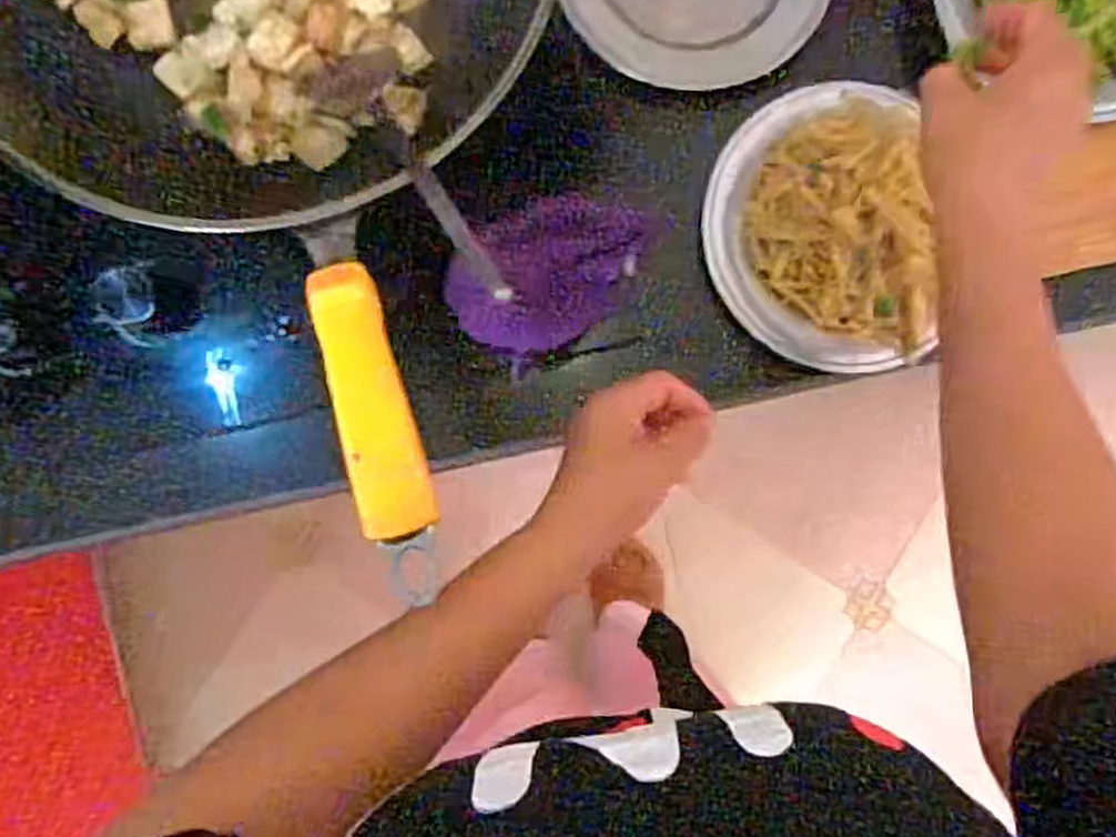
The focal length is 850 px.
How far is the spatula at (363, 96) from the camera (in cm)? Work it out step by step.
Endpoints: (372, 49), (498, 301)
Actual size ≈ 18.2 cm
Size in pixels = sqrt((498 - 372)^2 + (301 - 49)^2) = 282 px
Depth = focal length * actual size / size in pixels = 850 * 18.2 / 282 = 54.9 cm
